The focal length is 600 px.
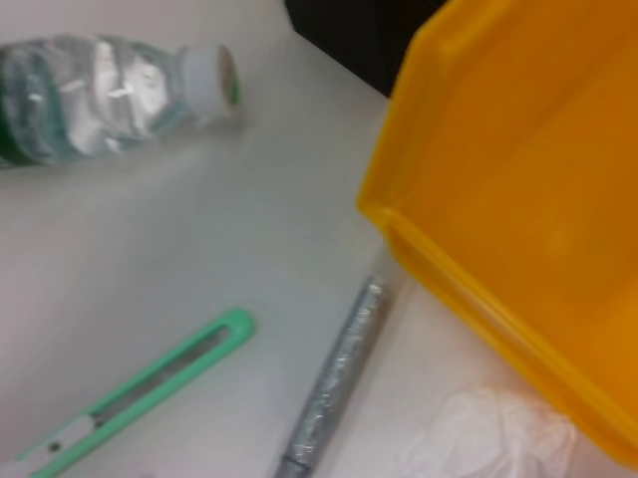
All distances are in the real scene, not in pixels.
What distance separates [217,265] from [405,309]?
9.1 cm

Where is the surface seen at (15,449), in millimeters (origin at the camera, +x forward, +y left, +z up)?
(278, 142, -96)

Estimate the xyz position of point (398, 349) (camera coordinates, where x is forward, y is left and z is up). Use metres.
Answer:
(0.258, -0.031, -0.046)

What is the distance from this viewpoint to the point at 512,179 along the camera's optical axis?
27.0cm

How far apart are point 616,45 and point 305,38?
149 mm

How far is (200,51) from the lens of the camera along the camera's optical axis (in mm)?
274

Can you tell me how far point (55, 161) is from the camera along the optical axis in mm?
289

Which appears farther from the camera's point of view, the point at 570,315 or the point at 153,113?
the point at 153,113

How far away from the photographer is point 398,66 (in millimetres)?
277

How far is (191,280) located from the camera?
0.286 metres

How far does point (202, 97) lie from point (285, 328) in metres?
0.111

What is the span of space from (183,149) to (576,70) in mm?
189

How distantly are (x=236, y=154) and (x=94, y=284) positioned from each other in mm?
94

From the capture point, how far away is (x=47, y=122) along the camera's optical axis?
0.891ft

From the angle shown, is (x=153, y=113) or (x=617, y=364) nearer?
(x=617, y=364)

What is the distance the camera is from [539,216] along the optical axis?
10.34 inches

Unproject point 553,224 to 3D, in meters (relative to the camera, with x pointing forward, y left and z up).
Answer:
(0.260, -0.098, 0.007)

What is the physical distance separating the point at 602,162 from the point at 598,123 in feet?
0.062

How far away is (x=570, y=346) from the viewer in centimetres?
24.5

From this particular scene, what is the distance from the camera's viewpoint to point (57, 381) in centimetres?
28.3

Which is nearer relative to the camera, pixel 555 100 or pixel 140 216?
pixel 555 100
